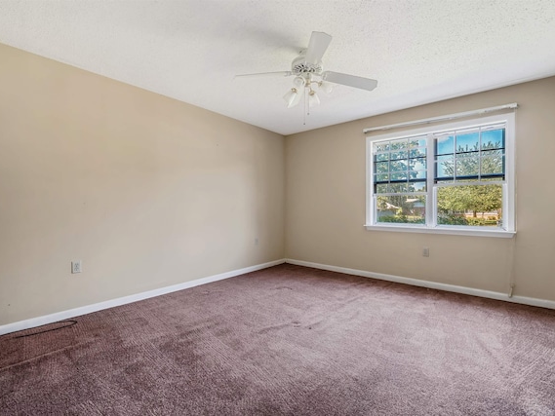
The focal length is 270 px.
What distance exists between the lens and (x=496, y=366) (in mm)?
1841

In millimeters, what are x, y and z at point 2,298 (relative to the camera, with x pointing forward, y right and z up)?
(2399, -2369, -782)

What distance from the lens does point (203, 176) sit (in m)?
3.92

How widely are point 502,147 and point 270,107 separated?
2.92 m

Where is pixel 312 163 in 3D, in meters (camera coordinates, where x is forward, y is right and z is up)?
(4.88, 0.64, 0.81)

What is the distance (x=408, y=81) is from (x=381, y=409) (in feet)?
9.97

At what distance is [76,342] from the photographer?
2.25m

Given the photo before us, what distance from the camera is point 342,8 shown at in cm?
190

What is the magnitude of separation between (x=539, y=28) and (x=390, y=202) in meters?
2.45

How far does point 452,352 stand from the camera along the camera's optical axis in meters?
2.04

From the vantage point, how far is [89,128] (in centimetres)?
288

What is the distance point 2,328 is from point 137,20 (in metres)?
2.79

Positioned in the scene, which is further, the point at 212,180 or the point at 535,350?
the point at 212,180

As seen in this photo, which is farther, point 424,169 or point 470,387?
point 424,169

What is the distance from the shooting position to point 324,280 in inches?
160

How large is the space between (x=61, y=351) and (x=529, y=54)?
15.3ft

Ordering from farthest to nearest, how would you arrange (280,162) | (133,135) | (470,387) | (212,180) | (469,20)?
(280,162) > (212,180) > (133,135) > (469,20) > (470,387)

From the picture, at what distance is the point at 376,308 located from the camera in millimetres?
2934

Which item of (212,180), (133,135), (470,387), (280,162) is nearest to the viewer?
(470,387)

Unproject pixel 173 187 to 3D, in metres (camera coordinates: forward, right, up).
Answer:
(3.56, -1.35, 0.27)

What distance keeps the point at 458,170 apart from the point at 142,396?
13.1 feet

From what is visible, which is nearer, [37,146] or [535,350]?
[535,350]

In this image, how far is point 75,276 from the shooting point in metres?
2.79
